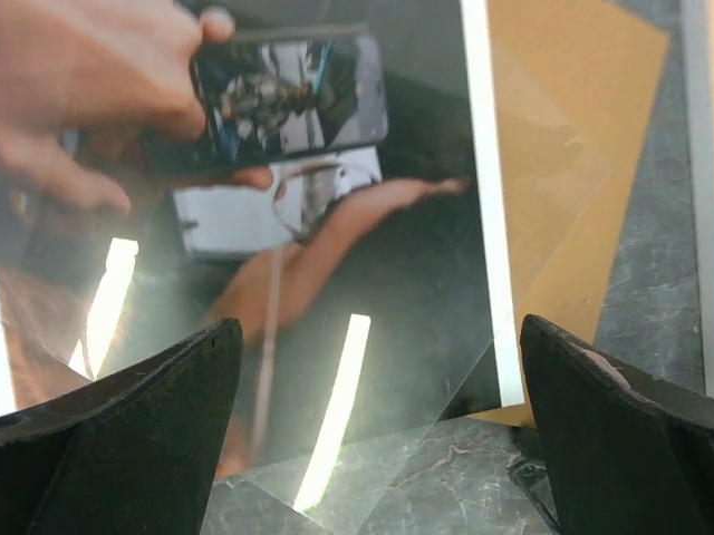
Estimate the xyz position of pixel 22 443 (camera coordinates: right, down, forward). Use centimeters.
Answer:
(-4.2, 2.2, 6.3)

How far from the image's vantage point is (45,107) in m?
0.244

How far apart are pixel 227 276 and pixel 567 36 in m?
0.272

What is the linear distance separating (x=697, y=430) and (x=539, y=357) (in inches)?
2.57

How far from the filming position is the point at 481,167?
306 mm

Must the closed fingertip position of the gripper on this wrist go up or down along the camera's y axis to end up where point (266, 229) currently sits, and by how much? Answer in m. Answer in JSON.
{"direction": "up", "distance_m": 0.041}

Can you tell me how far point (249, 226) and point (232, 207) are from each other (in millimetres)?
13

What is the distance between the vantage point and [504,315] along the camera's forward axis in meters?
0.315

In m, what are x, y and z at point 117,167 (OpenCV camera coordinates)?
(-0.122, -0.051, 0.254)

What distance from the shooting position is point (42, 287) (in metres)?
0.247

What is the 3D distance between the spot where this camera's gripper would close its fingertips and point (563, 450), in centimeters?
6.2

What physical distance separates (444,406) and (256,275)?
0.144 meters

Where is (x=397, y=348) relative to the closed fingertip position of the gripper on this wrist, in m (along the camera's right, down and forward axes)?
(0.018, 0.031, 0.148)

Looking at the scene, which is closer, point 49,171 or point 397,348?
point 49,171

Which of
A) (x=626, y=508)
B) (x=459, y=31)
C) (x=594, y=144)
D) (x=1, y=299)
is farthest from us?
(x=594, y=144)

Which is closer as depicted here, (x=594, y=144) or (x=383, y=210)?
(x=383, y=210)

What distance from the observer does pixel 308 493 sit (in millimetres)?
288

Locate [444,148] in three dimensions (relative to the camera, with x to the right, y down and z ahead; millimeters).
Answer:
(55, -74, 298)

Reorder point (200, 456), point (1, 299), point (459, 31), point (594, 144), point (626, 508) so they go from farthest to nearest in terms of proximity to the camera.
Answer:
point (594, 144) → point (459, 31) → point (1, 299) → point (200, 456) → point (626, 508)

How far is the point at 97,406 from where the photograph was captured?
0.279 ft

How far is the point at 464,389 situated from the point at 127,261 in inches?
8.34

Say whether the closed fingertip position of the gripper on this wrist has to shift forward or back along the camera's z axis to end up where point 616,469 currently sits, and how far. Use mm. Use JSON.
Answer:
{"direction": "back", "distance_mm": 64}

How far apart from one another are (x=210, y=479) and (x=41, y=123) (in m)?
0.210

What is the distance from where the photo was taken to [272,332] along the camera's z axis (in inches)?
10.90

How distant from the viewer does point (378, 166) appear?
288 mm

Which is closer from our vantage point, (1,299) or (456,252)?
(1,299)

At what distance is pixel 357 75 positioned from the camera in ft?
0.927
